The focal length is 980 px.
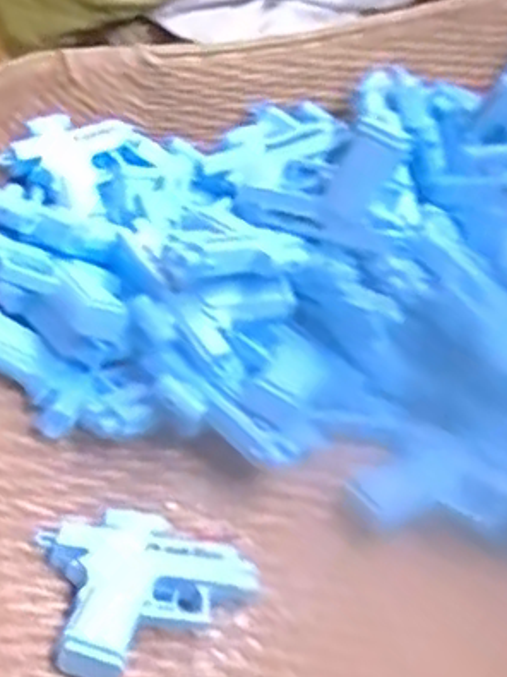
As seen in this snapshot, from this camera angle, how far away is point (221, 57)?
3.315 ft

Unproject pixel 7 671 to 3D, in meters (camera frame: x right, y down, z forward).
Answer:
(-0.151, 0.202, 0.611)

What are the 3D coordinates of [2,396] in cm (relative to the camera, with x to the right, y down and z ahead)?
(-20.6, 4.8, 79.9)

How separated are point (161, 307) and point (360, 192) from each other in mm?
189

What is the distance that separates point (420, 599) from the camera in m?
0.732

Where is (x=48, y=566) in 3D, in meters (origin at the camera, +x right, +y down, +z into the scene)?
(-0.143, 0.157, 0.689)

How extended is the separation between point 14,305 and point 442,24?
0.567m

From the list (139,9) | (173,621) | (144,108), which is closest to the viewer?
(173,621)

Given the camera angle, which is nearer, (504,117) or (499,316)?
(499,316)

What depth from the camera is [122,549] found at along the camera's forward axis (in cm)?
69.0

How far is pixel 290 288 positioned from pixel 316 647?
27.6cm

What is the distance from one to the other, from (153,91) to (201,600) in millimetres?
540

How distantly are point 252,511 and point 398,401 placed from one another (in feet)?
0.486

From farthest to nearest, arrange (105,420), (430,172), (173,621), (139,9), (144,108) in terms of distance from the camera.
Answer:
1. (139,9)
2. (144,108)
3. (430,172)
4. (105,420)
5. (173,621)

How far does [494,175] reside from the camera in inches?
33.67

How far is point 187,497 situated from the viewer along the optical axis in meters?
0.794

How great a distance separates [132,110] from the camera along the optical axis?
0.999 m

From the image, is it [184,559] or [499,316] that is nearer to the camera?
[184,559]

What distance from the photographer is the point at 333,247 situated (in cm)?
82.7

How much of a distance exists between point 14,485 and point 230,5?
0.838m

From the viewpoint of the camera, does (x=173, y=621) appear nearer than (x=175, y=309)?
Yes

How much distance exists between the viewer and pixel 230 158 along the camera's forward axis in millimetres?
913

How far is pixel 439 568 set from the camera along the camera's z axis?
74.9 centimetres
